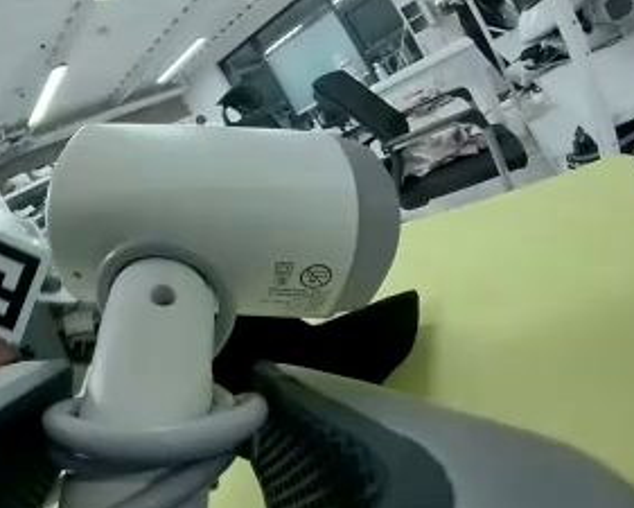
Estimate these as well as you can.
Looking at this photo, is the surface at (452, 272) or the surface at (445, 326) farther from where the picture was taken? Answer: The surface at (452, 272)
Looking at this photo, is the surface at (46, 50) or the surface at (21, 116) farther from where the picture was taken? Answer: The surface at (21, 116)
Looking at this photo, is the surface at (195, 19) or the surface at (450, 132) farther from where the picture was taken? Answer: The surface at (195, 19)
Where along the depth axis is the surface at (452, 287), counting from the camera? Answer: Around 0.45 m
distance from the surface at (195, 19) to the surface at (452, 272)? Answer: Around 4.97 m
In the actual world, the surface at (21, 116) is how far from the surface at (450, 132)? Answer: Around 4.89 m
